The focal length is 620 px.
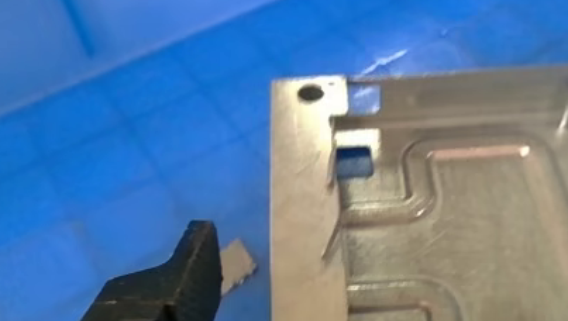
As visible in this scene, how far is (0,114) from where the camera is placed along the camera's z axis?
35.0cm

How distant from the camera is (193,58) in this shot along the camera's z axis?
0.36 m

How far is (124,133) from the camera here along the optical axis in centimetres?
33.1

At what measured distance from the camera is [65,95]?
354mm

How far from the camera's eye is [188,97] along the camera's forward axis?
34.2cm

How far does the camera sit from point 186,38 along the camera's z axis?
14.65 inches

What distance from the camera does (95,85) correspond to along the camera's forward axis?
0.36 metres
